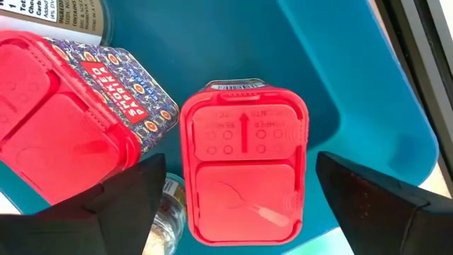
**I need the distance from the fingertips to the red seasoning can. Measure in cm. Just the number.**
1.9

